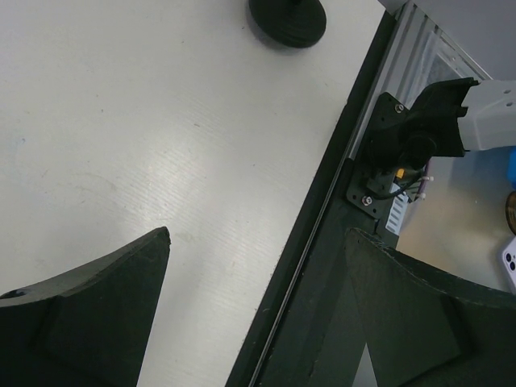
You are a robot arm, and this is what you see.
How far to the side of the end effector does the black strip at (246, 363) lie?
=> left 1.4 cm
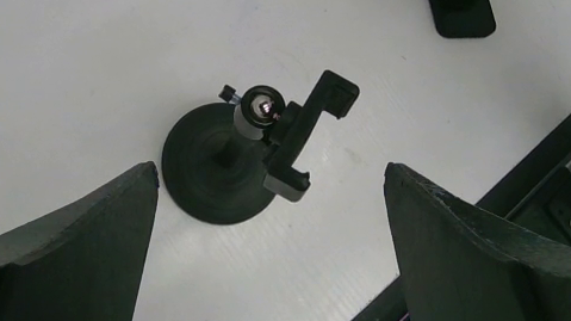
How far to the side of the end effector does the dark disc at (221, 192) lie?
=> left 4.7 cm
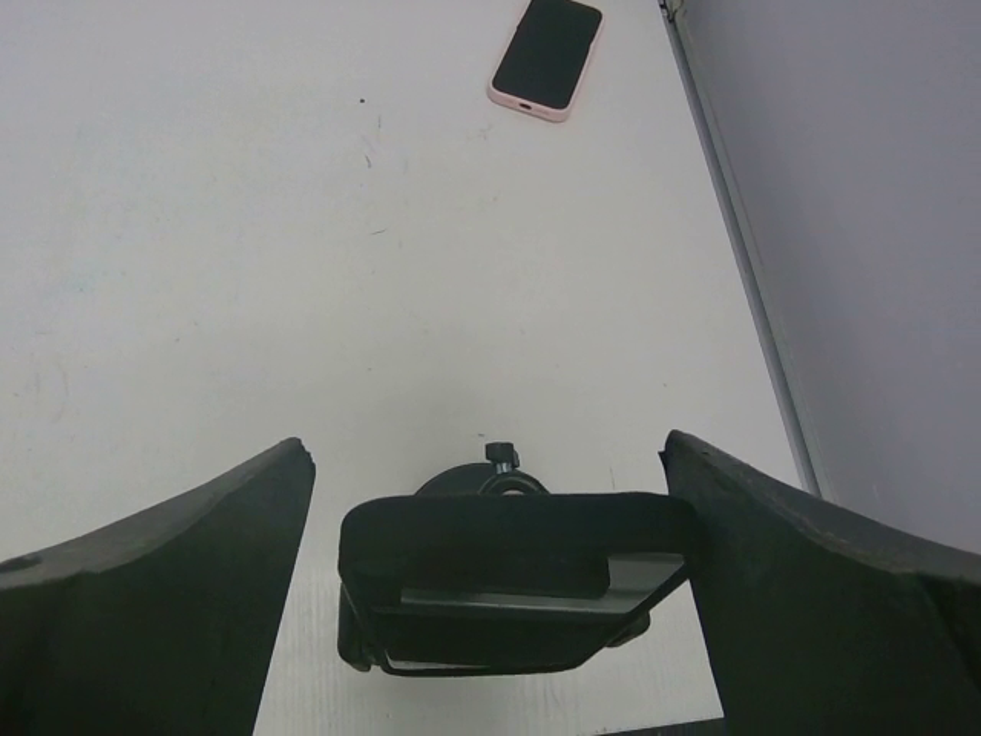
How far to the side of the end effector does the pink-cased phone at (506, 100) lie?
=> right 1.3 cm
